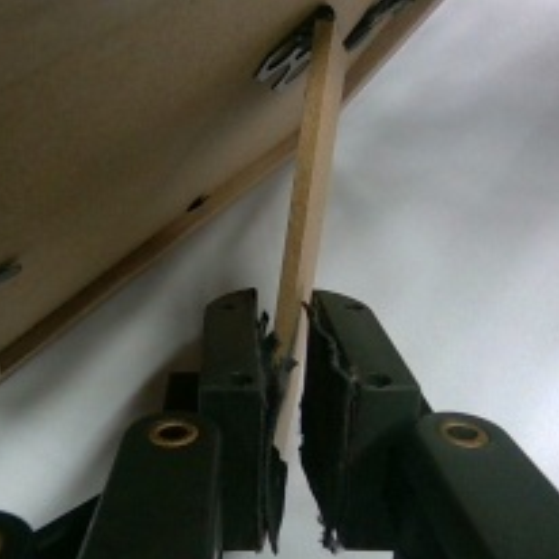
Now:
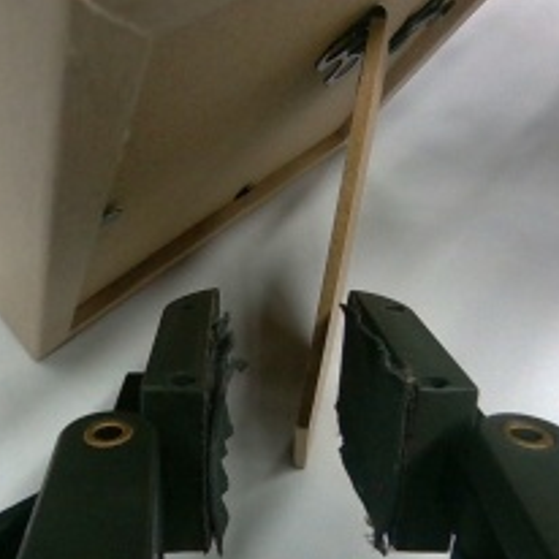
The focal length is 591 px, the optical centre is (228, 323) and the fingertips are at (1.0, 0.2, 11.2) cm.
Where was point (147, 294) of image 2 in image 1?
[92, 323]
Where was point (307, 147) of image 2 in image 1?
[266, 150]
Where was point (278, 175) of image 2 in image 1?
[236, 180]
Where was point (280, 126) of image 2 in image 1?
[225, 137]
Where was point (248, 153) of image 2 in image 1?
[190, 169]
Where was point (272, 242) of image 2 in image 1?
[241, 247]
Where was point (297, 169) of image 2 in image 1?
[258, 172]
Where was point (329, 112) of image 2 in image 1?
[284, 115]
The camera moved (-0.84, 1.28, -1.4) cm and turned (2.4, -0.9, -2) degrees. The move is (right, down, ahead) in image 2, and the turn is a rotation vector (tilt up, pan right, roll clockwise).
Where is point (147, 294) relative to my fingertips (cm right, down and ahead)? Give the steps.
Match in image 1: (92, 323)
Lens distortion: small
Corrected for the turn = (92, 323) rotated by (-2.4, 0.9, 2) degrees = (101, 343)
Shift in y = 343 - 294 = 49 px
Pixels from centre = 343 - 323 = 20 px
Depth = (focal length * move down - pixels from centre * move ahead) / shift = (591 * 1.28 - 20 * (-1.4)) / 49 = (756.48 - (-28)) / 49 = 784.48 / 49 = 16.0 cm
Right of the camera = (x - centre x) * depth / focal length = (147 - 228) * 16.0 / 591 = -2.2 cm
Down from the camera = (y - centre y) * depth / focal length = (294 - 323) * 16.0 / 591 = -0.8 cm
Offset = (right, down, depth) - fingertips = (-2.2, -0.8, 16.0) - (1.0, 0.2, 11.2) = (-3.2, -1.0, 4.8) cm
Is that point where the fingertips would close? no
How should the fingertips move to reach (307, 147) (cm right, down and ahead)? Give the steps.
Match in image 1: (266, 150)
Lens distortion: small
Corrected for the turn = (266, 150) rotated by (-2.4, 0.9, 2) degrees = (280, 178)
Shift in y = 178 - 147 = 31 px
Pixels from centre = 178 - 323 = -145 px
Depth = (focal length * move down - pixels from centre * move ahead) / shift = (591 * 1.28 - (-145) * (-1.4)) / 31 = (756.48 - 203) / 31 = 553.48 / 31 = 17.9 cm
Right of the camera = (x - centre x) * depth / focal length = (307 - 228) * 17.9 / 591 = 2.4 cm
Down from the camera = (y - centre y) * depth / focal length = (147 - 323) * 17.9 / 591 = -5.3 cm
Offset = (right, down, depth) - fingertips = (2.4, -5.3, 17.9) - (1.0, 0.2, 11.2) = (1.4, -5.5, 6.7) cm
Is that point where the fingertips would close? no
